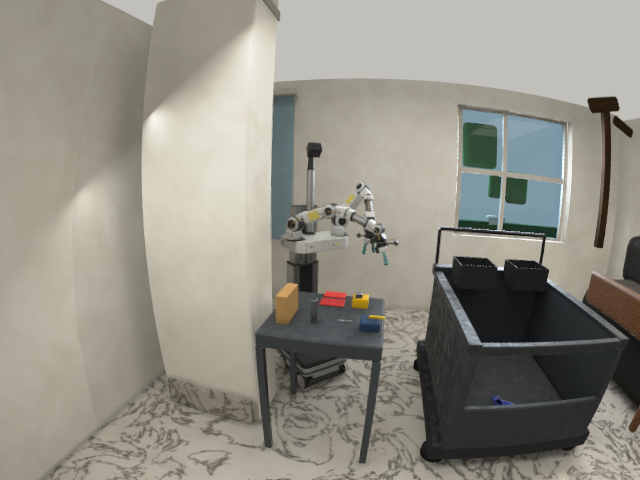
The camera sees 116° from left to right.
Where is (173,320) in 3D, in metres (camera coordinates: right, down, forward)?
(-0.907, 0.499, 1.768)

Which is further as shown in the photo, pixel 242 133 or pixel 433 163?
pixel 433 163

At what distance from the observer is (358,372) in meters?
2.414

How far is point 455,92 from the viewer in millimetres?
3066

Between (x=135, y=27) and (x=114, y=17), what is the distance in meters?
0.214

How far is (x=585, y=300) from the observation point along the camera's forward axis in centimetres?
234.7

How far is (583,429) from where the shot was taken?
1.156 m

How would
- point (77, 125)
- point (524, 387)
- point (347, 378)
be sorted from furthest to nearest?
point (347, 378) > point (524, 387) > point (77, 125)

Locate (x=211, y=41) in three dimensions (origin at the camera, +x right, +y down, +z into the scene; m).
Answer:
(-0.581, -1.062, 1.389)

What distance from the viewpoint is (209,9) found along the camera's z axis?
1353 mm

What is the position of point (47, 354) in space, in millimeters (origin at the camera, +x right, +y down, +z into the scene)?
(-1466, 616, 1169)

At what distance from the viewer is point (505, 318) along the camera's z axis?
88.34 inches

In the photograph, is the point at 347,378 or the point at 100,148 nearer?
the point at 100,148

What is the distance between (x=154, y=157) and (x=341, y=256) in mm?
2521

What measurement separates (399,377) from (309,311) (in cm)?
119.3

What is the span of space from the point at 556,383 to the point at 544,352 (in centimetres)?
88.0

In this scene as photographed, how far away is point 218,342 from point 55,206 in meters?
1.215

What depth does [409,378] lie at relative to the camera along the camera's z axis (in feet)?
7.562

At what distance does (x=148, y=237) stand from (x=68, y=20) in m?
1.406

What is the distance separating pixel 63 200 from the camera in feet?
4.276

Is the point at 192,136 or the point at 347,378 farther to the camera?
the point at 347,378

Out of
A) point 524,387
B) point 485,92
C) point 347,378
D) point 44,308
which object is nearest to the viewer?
point 44,308

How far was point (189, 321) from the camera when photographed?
1.740 m
